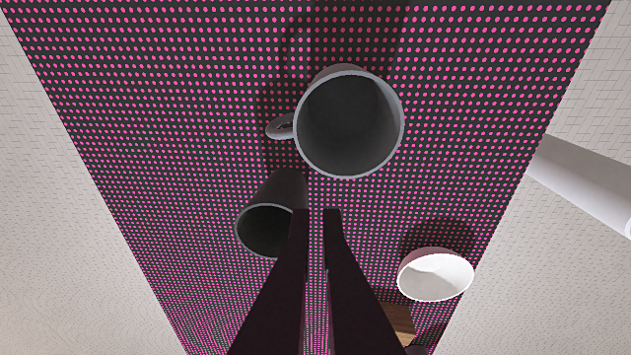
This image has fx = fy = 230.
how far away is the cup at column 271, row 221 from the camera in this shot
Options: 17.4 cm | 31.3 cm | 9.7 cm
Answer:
31.3 cm
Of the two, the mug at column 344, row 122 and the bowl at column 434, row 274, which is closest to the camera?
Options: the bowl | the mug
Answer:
the mug
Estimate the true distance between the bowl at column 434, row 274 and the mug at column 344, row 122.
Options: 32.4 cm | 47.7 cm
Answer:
32.4 cm
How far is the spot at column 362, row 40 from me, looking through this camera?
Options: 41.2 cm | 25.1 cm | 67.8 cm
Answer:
25.1 cm
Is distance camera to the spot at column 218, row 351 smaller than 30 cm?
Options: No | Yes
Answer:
No
